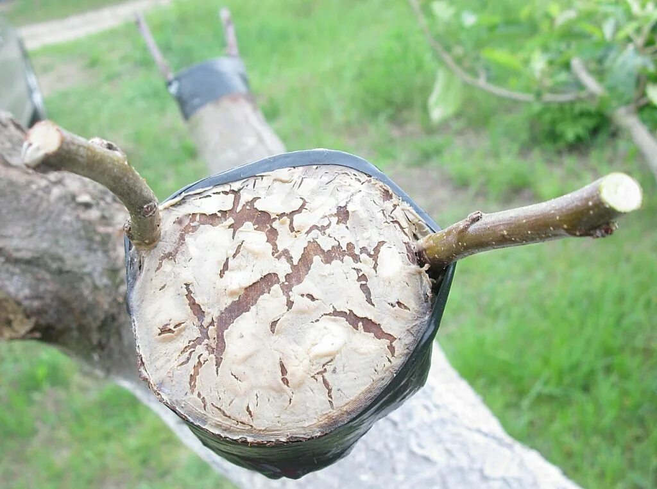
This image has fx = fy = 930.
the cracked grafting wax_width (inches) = 3.1
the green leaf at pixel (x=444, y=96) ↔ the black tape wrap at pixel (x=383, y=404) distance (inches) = 17.1
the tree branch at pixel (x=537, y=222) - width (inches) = 0.4
